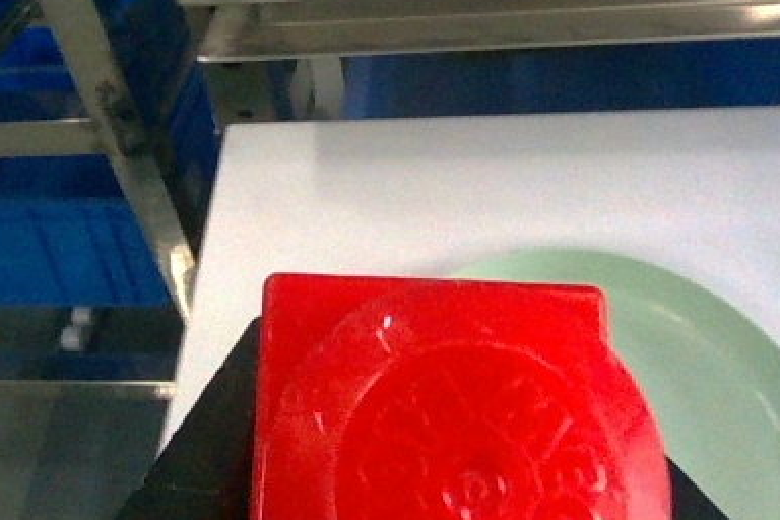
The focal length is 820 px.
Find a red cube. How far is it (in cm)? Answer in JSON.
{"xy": [449, 464], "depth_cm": 6.1}
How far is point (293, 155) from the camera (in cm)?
46.6
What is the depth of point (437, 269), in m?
0.391
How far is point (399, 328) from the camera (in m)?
0.070
